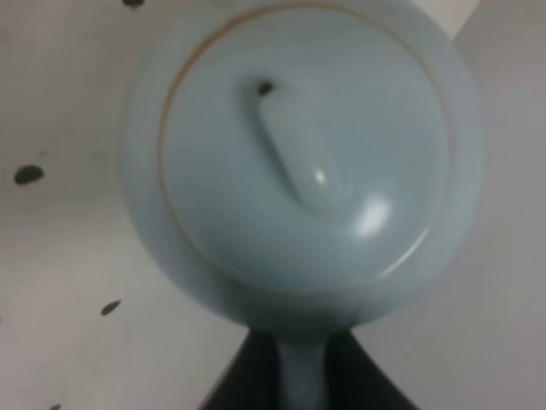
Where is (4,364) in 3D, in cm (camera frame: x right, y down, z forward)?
(-13.2, 7.7, 25.6)

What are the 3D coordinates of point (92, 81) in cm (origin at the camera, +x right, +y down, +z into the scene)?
(-6.7, -4.6, 19.1)

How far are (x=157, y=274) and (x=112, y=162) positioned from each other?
3.89 inches

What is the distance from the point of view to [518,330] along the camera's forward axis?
1.393 ft

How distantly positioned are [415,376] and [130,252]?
0.309 m

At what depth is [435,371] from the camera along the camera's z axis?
460 mm

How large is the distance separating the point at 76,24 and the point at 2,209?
0.076 m

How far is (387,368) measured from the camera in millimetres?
479

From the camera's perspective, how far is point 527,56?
405 millimetres

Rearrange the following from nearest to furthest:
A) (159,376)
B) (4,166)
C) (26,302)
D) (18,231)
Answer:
(4,166), (18,231), (26,302), (159,376)

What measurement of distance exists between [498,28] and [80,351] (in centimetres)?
38.0

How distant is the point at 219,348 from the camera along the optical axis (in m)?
0.451

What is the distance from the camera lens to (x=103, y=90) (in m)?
0.197

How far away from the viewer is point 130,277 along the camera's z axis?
0.286m

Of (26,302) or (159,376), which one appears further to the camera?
(159,376)

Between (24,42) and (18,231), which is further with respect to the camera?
(18,231)

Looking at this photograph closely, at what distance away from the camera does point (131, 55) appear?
196mm

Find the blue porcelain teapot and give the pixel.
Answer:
[299, 163]
